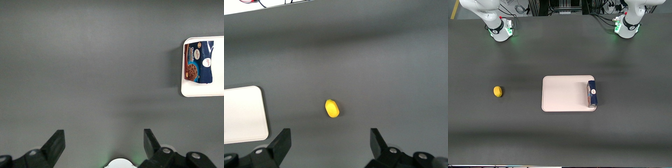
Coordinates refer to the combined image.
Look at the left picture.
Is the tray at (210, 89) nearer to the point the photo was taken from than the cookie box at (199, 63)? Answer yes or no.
No.
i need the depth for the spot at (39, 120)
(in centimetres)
69.1 centimetres.
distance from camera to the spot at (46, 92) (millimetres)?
661 millimetres.
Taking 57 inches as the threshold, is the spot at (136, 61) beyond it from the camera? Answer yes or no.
No.
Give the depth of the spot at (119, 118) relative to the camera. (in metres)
0.676 metres.
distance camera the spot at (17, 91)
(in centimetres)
66.4 centimetres.
